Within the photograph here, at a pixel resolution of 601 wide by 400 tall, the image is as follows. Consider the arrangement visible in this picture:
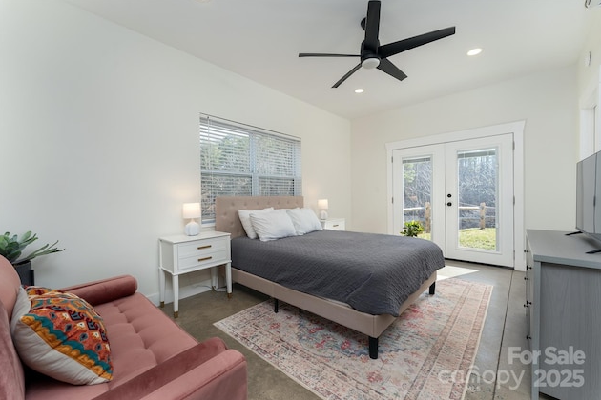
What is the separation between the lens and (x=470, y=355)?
1.72 meters

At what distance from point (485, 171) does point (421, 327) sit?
117 inches

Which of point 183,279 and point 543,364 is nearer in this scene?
point 543,364

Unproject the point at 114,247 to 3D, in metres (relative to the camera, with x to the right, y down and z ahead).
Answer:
(-1.75, 0.45, 2.32)

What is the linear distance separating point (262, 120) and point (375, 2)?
2.08 meters

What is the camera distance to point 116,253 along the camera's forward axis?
7.64 ft

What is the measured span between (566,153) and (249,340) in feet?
14.5

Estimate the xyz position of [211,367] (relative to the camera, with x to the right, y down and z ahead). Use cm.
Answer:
(-31, 58, 86)

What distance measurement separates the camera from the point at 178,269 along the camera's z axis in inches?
93.5

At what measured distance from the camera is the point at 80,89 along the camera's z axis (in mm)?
2135

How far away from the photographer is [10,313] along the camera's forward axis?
0.87m

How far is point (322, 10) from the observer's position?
7.07 feet

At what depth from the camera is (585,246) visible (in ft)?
5.02

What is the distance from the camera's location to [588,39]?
253 cm

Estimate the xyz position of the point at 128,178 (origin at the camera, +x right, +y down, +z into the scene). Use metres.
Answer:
(-1.68, -0.21, 2.40)

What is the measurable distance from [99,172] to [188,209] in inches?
32.2

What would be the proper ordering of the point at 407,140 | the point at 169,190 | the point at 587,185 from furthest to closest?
the point at 407,140 → the point at 169,190 → the point at 587,185

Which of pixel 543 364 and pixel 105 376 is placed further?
pixel 543 364

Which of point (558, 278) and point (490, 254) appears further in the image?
point (490, 254)

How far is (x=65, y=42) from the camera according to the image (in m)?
2.07

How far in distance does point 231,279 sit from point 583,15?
14.2 feet

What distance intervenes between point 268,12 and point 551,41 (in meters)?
3.03

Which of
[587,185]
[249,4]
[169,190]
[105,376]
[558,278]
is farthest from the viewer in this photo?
[169,190]
